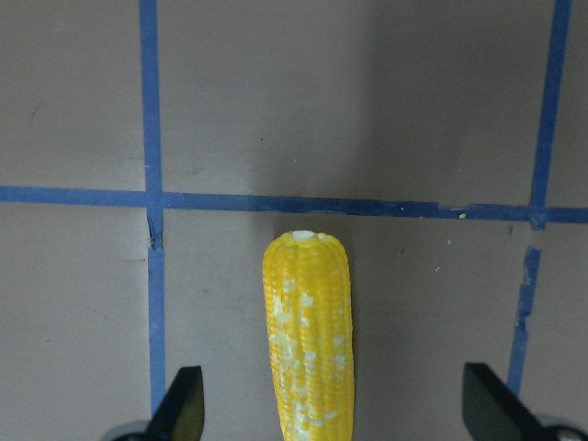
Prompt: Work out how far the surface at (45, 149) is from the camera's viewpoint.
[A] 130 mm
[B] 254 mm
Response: B

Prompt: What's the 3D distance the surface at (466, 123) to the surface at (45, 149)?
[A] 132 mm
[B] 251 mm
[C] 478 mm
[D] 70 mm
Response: B

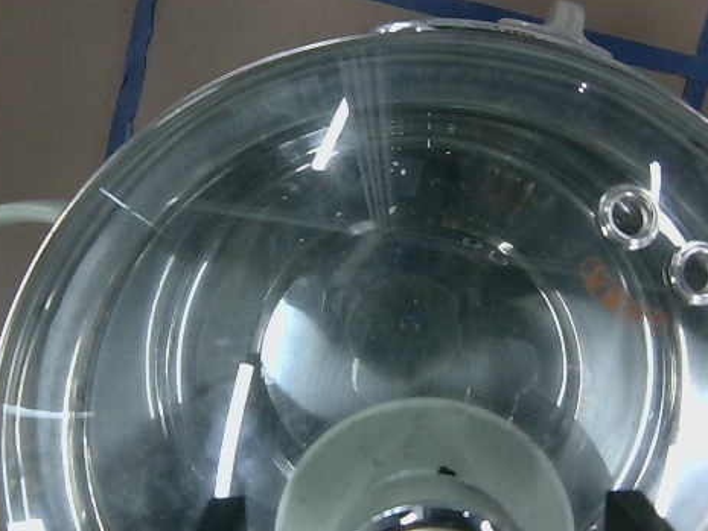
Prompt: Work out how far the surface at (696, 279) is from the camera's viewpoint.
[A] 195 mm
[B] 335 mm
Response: A

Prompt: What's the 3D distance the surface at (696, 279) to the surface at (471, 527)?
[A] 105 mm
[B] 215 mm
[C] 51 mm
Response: A

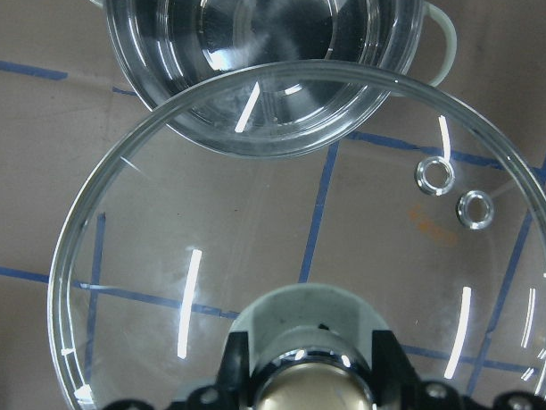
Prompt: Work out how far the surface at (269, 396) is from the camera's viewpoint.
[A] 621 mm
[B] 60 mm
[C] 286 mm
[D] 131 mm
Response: D

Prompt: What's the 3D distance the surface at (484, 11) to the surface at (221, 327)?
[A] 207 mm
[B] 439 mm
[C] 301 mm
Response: B

